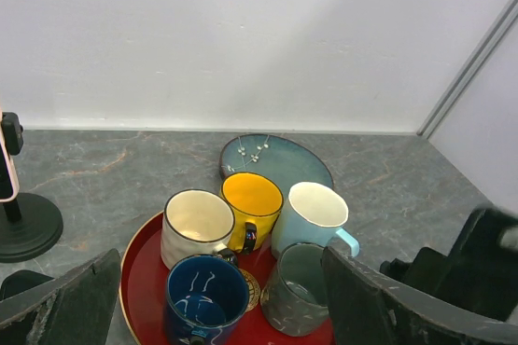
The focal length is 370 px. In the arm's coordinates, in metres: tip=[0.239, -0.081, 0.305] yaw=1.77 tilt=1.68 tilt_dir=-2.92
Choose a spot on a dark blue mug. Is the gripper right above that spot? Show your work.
Dark blue mug: pixel (205, 288)
Going straight down, the gripper lands: below the image
Error right in the image ≈ 0.032 m
Error up in the image ≈ 0.156 m
Image right, in the arm's axes = (cos(yaw), sin(yaw)) = (cos(1.77), sin(1.77)) = (-0.198, 0.980)
Image up, in the arm's axes = (-sin(yaw), cos(yaw)) = (-0.980, -0.198)
Move = error right × image right + error up × image up = 0.032 × (-0.198, 0.980) + 0.156 × (-0.980, -0.198) = (-0.159, 0.000) m
New position = tip + move = (0.239, -0.081) + (-0.159, 0.000) = (0.080, -0.081) m
Distance to move = √((-0.159)² + 0.000²) = 0.159 m
Lined up (within 0.02 m)? 0.159 ≥ 0.02, so no
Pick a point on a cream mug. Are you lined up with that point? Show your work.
Cream mug: pixel (199, 219)
Going straight down, the gripper lands: below the image
Error right in the image ≈ 0.016 m
Error up in the image ≈ 0.240 m
Image right, in the arm's axes = (cos(yaw), sin(yaw)) = (cos(1.77), sin(1.77)) = (-0.198, 0.980)
Image up, in the arm's axes = (-sin(yaw), cos(yaw)) = (-0.980, -0.198)
Move = error right × image right + error up × image up = 0.016 × (-0.198, 0.980) + 0.240 × (-0.980, -0.198) = (-0.238, -0.032) m
New position = tip + move = (0.239, -0.081) + (-0.238, -0.032) = (0.001, -0.113) m
Distance to move = √((-0.238)² + (-0.032)²) = 0.240 m
Lined up (within 0.02 m)? 0.240 ≥ 0.02, so no
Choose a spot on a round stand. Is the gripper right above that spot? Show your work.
Round stand: pixel (17, 230)
Going straight down, the gripper lands: below the image
Error right in the image ≈ -0.210 m
Error up in the image ≈ 0.221 m
Image right, in the arm's axes = (cos(yaw), sin(yaw)) = (cos(1.77), sin(1.77)) = (-0.198, 0.980)
Image up, in the arm's axes = (-sin(yaw), cos(yaw)) = (-0.980, -0.198)
Move = error right × image right + error up × image up = -0.210 × (-0.198, 0.980) + 0.221 × (-0.980, -0.198) = (-0.175, -0.250) m
New position = tip + move = (0.239, -0.081) + (-0.175, -0.250) = (0.064, -0.331) m
Distance to move = √((-0.175)² + (-0.250)²) = 0.305 m
Lined up (within 0.02 m)? 0.305 ≥ 0.02, so no
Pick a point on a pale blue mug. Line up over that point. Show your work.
Pale blue mug: pixel (326, 205)
Going straight down, the gripper lands: below the image
Error right in the image ≈ 0.181 m
Error up in the image ≈ 0.262 m
Image right, in the arm's axes = (cos(yaw), sin(yaw)) = (cos(1.77), sin(1.77)) = (-0.198, 0.980)
Image up, in the arm's axes = (-sin(yaw), cos(yaw)) = (-0.980, -0.198)
Move = error right × image right + error up × image up = 0.181 × (-0.198, 0.980) + 0.262 × (-0.980, -0.198) = (-0.293, 0.126) m
New position = tip + move = (0.239, -0.081) + (-0.293, 0.126) = (-0.054, 0.045) m
Distance to move = √((-0.293)² + 0.126²) = 0.319 m
Lined up before moving (within 0.02 m)? 0.319 ≥ 0.02, so no
